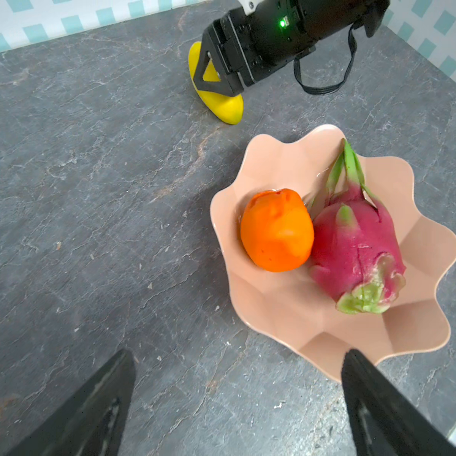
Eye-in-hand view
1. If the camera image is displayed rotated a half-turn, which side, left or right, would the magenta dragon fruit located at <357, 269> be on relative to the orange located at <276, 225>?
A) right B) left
B
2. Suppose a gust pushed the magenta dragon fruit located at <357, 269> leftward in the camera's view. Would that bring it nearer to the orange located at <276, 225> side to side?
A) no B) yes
B
